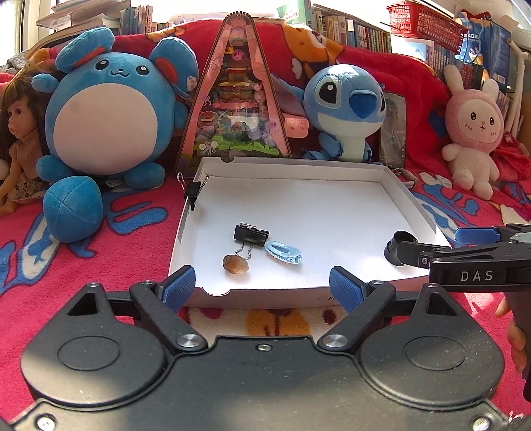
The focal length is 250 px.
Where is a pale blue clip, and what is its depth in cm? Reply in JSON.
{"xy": [284, 254], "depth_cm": 23.5}
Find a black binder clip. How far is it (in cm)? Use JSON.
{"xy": [251, 234], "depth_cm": 25.1}
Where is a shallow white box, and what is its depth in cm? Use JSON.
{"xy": [292, 162], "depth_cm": 36.1}
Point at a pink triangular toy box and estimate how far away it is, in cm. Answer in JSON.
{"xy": [237, 99], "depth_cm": 32.3}
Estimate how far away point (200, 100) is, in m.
0.30
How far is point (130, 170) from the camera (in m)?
0.31
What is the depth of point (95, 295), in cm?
7.6
